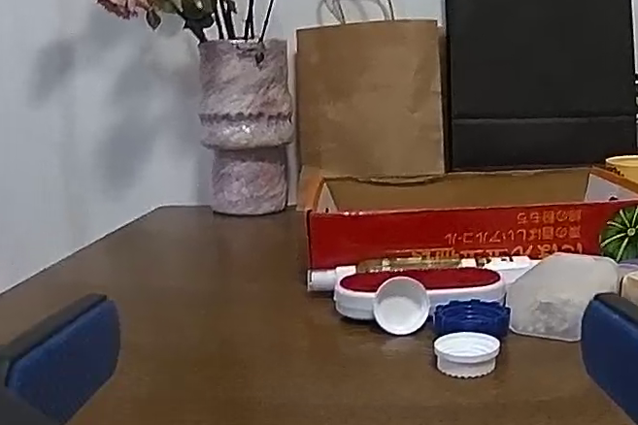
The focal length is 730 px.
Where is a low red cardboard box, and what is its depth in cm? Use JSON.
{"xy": [484, 237], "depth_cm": 61.7}
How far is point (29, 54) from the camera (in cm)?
111.3
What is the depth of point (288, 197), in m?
1.036
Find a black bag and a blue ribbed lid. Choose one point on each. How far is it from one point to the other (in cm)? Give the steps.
Black bag: at (539, 67), depth ~ 93.5 cm
Blue ribbed lid: at (469, 316), depth ~ 48.4 cm
Gap in the image plane ~ 26.3 cm
Depth gap = 93.5 - 48.4 = 45.1 cm
Distance = sqrt(gap in the image plane**2 + depth gap**2) = sqrt(26.3**2 + 45.1**2) = 52.2 cm
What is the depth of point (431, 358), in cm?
46.4
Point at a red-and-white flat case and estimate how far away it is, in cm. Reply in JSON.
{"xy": [416, 287], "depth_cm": 51.5}
